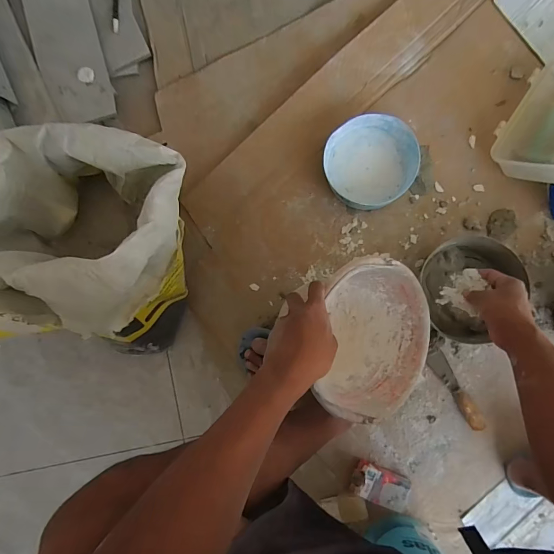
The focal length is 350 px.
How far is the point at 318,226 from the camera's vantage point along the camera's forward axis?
689 mm

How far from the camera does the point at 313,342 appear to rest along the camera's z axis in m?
0.347

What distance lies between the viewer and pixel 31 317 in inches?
19.44

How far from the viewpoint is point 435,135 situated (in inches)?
26.45

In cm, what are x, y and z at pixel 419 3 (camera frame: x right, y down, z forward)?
(27.9, -51.7, 68.3)

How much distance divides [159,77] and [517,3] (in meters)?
0.701

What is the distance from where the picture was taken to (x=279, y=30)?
74.5cm

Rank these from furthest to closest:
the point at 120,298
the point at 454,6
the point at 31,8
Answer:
the point at 31,8, the point at 454,6, the point at 120,298

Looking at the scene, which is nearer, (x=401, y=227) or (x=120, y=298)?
(x=120, y=298)

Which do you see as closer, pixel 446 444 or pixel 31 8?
pixel 446 444

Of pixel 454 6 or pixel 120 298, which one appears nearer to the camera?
pixel 120 298

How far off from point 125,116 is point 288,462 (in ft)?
2.334

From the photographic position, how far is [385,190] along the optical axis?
2.226ft

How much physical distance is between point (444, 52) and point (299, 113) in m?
0.309

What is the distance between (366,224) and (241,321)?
12.19 inches

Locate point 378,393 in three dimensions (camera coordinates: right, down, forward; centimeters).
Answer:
(16.6, 18.9, 53.0)

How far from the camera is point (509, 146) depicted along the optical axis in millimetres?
633

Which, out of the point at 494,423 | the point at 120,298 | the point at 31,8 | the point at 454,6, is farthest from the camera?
the point at 31,8

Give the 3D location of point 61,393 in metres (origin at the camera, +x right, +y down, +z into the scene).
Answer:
(-0.425, 0.240, 0.735)

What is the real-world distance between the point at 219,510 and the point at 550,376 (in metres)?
0.364

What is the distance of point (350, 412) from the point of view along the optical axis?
453 millimetres

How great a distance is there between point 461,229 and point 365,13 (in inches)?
17.74

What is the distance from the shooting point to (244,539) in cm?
32.1
